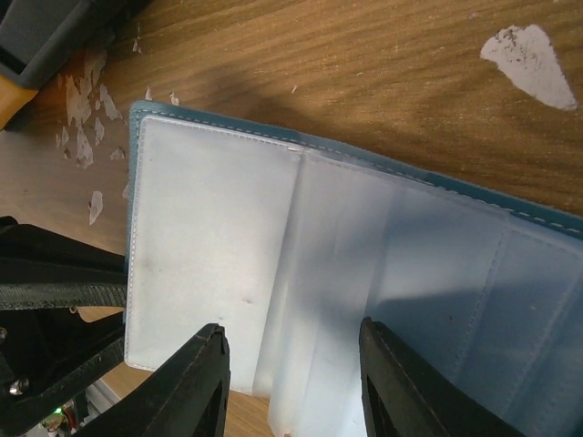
Between the surface at (38, 392) and the surface at (496, 319), the one that lies farther from the camera is the surface at (38, 392).
The picture puts the surface at (443, 157) at a depth of 3.5 in.
The estimated distance from the surface at (411, 158) to the surface at (294, 248) is 1.7 in.
Looking through the camera, the surface at (158, 231) is about 4.7 in away.
The z-distance from the camera to the surface at (294, 248) is 4.3 in.
The distance between the lens and the surface at (411, 158) is 3.7 in.
